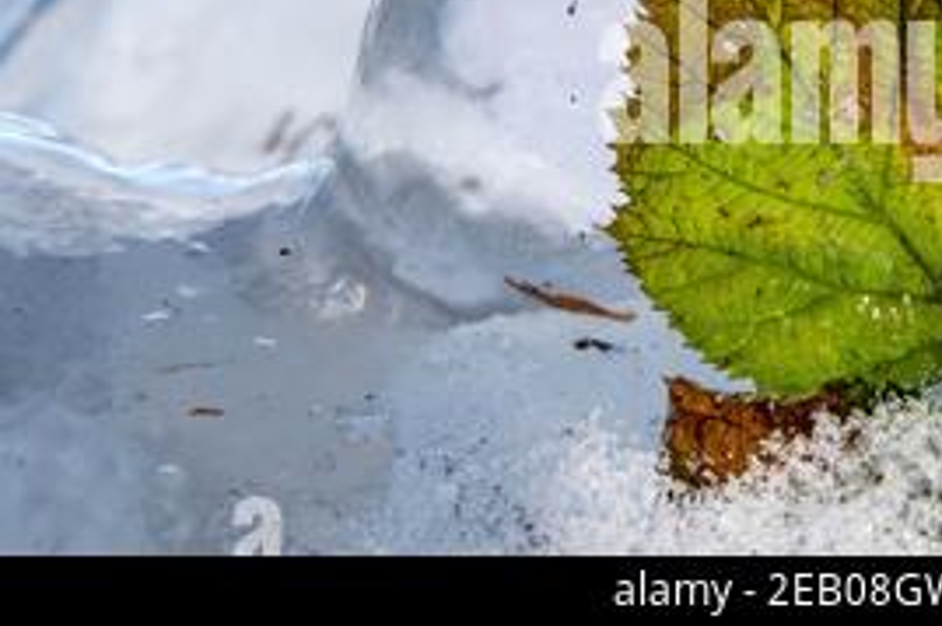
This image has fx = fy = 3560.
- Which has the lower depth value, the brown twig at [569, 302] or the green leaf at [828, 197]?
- The green leaf is closer.
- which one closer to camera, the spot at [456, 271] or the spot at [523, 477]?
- The spot at [523, 477] is closest.
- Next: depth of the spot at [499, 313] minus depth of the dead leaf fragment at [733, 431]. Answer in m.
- Around 0.070 metres deeper.
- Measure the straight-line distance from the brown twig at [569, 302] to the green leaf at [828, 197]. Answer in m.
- I'd say 0.083 metres.
